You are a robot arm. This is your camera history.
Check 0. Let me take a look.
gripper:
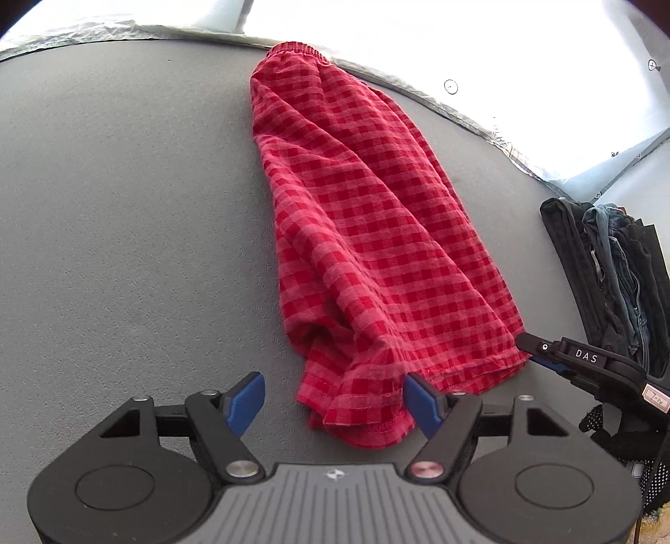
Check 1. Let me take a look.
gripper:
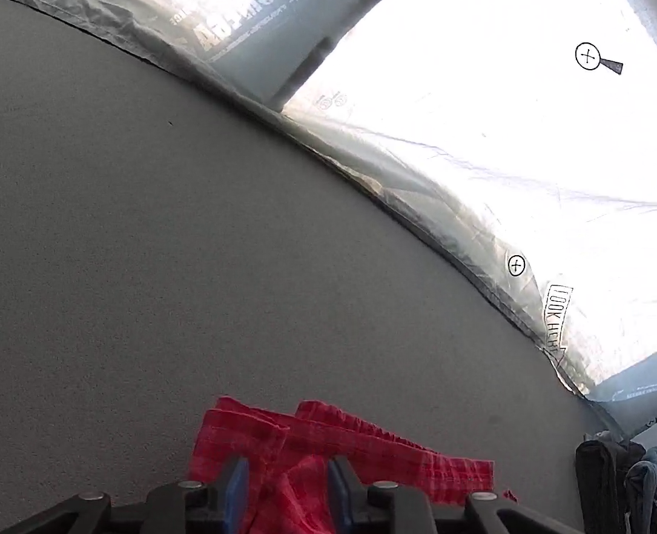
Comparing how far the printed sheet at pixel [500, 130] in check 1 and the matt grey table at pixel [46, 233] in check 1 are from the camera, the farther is the printed sheet.
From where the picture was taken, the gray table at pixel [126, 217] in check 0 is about 5.7 in away.
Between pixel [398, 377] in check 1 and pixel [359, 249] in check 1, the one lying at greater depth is pixel [359, 249] in check 1.
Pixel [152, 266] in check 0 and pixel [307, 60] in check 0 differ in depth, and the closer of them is pixel [152, 266] in check 0.
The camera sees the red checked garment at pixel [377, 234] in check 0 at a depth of 7.3 in.
